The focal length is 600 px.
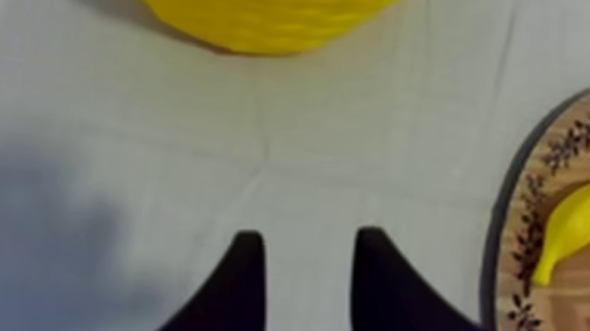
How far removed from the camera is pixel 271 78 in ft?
1.26

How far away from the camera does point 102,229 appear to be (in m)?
0.34

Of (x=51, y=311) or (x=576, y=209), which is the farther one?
(x=576, y=209)

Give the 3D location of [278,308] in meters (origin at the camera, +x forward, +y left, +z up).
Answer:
(0.348, 0.010, -0.085)

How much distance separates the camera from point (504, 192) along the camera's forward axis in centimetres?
39.1

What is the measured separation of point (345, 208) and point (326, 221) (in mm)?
15

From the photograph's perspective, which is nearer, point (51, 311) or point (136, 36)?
point (51, 311)

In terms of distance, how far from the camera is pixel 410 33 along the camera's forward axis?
40.8cm

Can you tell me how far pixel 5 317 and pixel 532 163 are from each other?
353 millimetres

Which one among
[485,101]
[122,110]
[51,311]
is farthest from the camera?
[485,101]

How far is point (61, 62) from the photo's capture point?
1.182ft

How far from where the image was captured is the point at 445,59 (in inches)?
16.06

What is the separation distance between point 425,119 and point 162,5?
7.33 inches

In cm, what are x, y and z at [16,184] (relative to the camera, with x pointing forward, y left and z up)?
(33.7, 17.0, -1.3)

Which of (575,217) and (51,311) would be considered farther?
(575,217)

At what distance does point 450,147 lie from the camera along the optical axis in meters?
0.39

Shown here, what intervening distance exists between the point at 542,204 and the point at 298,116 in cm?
17.7

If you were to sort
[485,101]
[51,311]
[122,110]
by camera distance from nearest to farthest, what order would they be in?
[51,311], [122,110], [485,101]

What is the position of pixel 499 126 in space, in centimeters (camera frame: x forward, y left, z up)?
(40.2, -14.3, 2.7)

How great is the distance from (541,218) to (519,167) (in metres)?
0.04

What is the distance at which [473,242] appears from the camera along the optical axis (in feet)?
1.24

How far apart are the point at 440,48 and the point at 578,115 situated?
11.3cm

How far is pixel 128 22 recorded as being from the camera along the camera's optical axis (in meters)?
0.38
